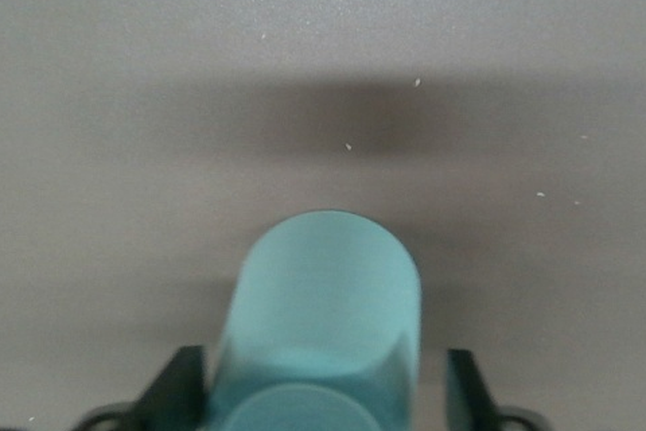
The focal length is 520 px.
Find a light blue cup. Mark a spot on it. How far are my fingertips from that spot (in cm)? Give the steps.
Where the fingertips would meet: at (329, 371), depth ≈ 16.4 cm
Light blue cup: at (308, 415), depth ≈ 12.4 cm
Ahead = object depth − fingertip depth = 12.4 − 16.4 = -4.0 cm
Right of the fingertips ≈ -0.2 cm
Down from the fingertips ≈ -0.4 cm
Total distance = √(ahead² + right² + down²) = √((-4.0)² + (-0.2)² + (-0.4)²) = 4.0 cm
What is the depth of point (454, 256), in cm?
20.9
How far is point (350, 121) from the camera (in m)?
0.19
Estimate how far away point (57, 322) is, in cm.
21.9
